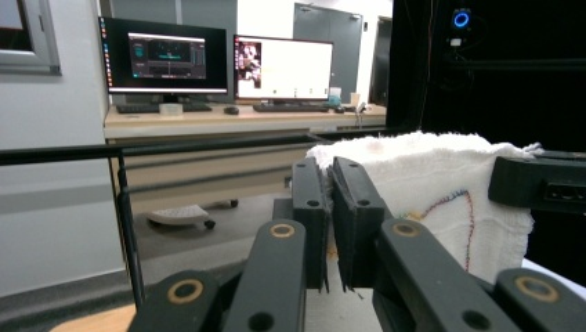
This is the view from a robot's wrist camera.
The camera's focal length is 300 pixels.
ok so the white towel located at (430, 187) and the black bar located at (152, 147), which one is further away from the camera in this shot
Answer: The black bar
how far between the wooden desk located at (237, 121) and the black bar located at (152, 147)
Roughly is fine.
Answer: 0.5m
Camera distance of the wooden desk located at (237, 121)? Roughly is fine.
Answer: 1.4m
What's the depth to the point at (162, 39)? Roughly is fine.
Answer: 1.5m
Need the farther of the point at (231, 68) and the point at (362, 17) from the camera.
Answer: The point at (362, 17)
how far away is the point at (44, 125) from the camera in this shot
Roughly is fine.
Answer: 1.1m
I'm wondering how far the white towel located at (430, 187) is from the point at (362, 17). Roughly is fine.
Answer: 5.7m
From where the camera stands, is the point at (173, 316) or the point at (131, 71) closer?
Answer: The point at (173, 316)
